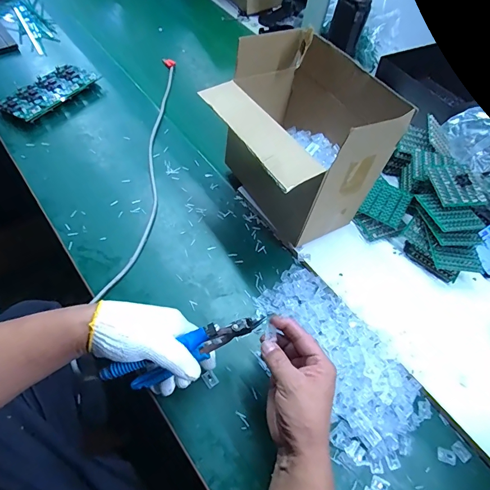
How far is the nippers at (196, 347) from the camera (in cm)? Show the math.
Edge pixels: (101, 380), (264, 316)
Actual span ≈ 20.7 cm
Span in the image = √((264 - 101)² + (380 - 316)²) = 175 px
Focal length ≈ 370 px
Distance from the camera = focal length · actual span / span in the image = 370 · 20.7 / 175 = 43.8 cm
